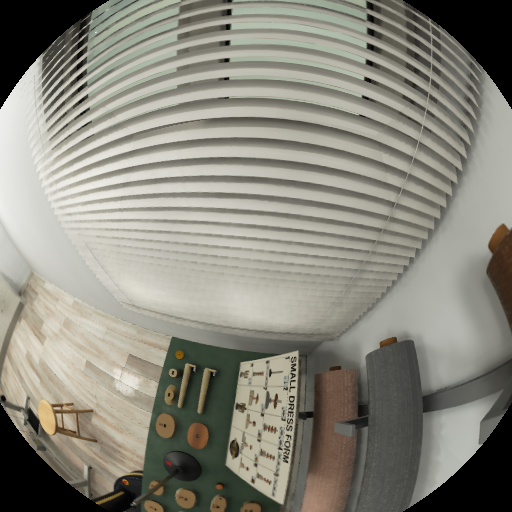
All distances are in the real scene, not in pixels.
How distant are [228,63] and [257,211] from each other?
236mm

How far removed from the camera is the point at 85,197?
269 millimetres

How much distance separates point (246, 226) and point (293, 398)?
0.38 meters

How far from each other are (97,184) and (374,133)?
1.634ft

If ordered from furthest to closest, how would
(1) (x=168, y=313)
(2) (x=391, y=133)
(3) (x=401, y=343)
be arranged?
(1) (x=168, y=313), (3) (x=401, y=343), (2) (x=391, y=133)

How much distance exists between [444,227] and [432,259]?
0.08 meters

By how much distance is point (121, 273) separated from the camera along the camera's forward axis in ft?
1.55

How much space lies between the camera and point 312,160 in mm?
205

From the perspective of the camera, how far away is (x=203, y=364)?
0.56 metres

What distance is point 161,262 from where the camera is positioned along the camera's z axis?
40.2cm

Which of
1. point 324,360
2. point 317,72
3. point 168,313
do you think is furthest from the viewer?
point 324,360

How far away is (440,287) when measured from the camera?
0.23 meters

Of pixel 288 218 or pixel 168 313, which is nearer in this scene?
pixel 288 218

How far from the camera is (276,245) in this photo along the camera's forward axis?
12.88 inches

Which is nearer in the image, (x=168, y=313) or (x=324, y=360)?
(x=168, y=313)

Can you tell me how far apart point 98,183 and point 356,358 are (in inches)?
36.46

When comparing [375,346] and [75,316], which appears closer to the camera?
[375,346]

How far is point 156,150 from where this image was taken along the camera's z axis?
214mm

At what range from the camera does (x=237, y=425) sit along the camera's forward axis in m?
0.38

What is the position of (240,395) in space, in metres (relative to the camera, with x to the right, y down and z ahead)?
(-0.051, 0.463, 0.462)

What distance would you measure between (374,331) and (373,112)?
1.919 feet

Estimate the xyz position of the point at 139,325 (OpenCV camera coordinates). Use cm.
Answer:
(-97.3, 58.0, 118.4)

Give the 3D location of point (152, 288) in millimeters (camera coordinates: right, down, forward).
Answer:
(-339, 107, 509)
